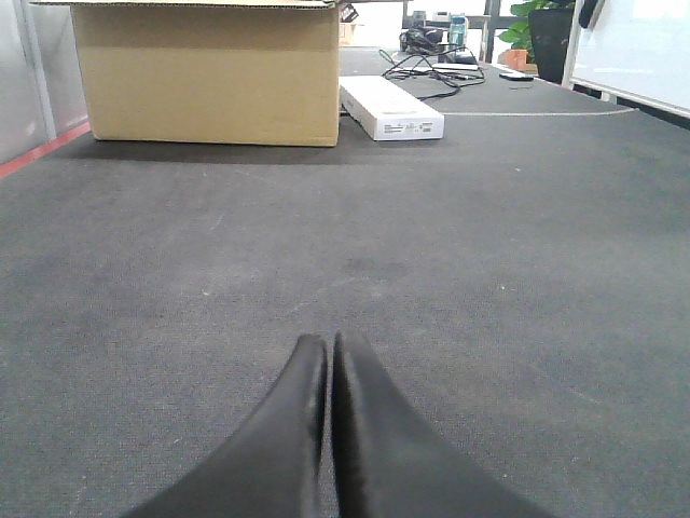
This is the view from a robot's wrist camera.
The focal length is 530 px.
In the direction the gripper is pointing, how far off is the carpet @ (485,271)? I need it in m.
about 0.386 m
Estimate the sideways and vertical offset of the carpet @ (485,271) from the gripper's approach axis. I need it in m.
right 0.160 m / down 0.161 m
